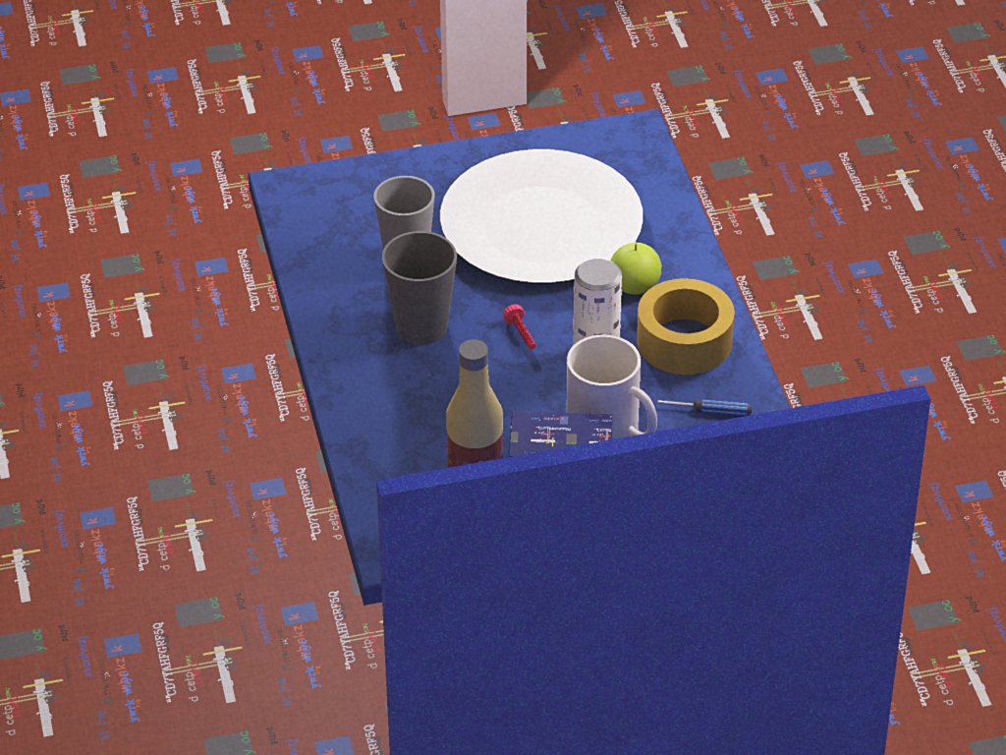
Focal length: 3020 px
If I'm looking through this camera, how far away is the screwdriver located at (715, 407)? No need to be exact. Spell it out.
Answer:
Three hundred thirty-nine centimetres.
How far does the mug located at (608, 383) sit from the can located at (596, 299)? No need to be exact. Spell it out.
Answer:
Thirteen centimetres.
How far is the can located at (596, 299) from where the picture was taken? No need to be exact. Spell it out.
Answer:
Three hundred thirty-seven centimetres.
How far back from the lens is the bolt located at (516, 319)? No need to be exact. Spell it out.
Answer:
Three hundred forty-nine centimetres.
